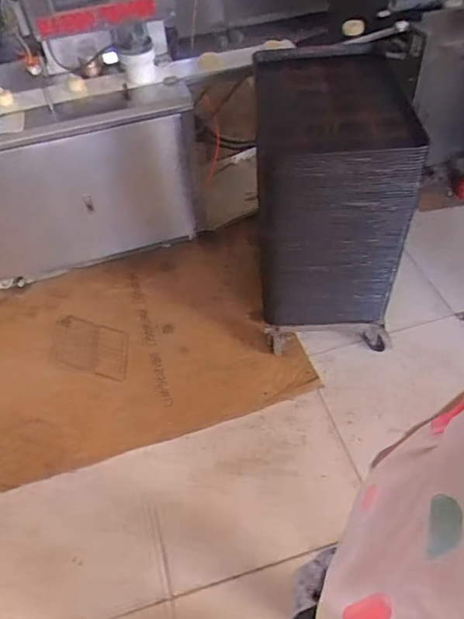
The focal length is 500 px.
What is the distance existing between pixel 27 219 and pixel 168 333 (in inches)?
29.00

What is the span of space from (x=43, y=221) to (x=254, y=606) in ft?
5.23

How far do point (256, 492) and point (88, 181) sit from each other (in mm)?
1313

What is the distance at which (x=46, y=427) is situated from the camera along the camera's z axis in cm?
167.4

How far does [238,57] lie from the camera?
1.84m

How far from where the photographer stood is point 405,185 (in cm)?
131.1

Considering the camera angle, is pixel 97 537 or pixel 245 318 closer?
pixel 97 537

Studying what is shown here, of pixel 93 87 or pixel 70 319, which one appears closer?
pixel 93 87

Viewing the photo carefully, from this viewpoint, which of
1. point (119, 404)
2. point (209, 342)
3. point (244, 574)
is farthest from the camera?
point (209, 342)

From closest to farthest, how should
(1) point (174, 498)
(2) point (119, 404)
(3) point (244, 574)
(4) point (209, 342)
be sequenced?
(3) point (244, 574) → (1) point (174, 498) → (2) point (119, 404) → (4) point (209, 342)

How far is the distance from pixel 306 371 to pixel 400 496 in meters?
1.45

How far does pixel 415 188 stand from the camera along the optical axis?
132.2cm

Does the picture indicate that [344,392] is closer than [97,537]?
No

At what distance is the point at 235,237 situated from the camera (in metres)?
2.21

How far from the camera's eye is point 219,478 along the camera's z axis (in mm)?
1537

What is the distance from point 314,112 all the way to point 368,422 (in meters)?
0.98

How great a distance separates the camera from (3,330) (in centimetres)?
197.1

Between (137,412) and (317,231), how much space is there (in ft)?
2.80

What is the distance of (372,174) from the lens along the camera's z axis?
1269mm

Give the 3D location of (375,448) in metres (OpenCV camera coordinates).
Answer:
(0.452, 0.438, 1.566)

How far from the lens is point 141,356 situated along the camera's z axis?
1.84 meters

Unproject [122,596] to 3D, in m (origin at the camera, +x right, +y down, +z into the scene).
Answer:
(-0.293, 0.774, 1.341)

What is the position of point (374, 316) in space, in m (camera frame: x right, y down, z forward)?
(0.479, 0.025, 1.677)
